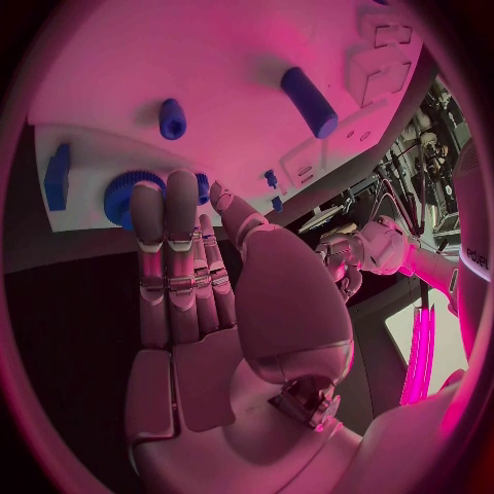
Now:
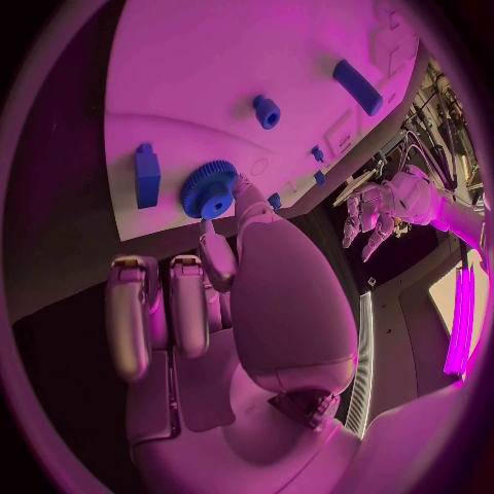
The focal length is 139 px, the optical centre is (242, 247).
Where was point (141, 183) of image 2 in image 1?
moved
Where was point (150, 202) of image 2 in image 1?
moved
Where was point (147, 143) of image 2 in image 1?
moved
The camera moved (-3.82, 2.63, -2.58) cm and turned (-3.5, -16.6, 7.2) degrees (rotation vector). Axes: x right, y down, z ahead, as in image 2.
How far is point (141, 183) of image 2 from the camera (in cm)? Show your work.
In image 1: it moved, so can't triangulate
Estimated depth: about 6.1 cm
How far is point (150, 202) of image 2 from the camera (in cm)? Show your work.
In image 1: it moved, so can't triangulate
Estimated depth: about 7.6 cm
